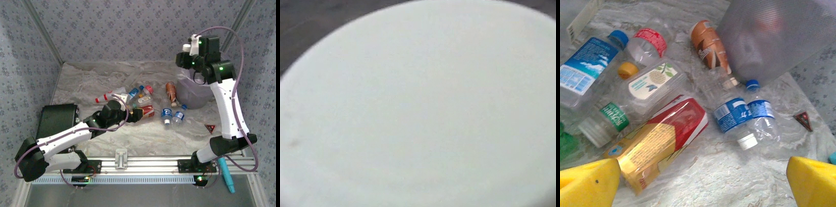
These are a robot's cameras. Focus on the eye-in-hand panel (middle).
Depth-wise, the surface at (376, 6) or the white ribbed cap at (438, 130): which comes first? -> Looks like the white ribbed cap at (438, 130).
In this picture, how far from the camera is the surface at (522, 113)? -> Its depth is about 5.5 cm.
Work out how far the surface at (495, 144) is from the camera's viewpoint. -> Depth: 5.3 cm.
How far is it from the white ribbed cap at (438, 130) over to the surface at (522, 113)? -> I get 1.2 cm.
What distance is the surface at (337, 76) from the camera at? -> Roughly 6.6 cm.
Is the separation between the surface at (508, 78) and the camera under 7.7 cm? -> yes
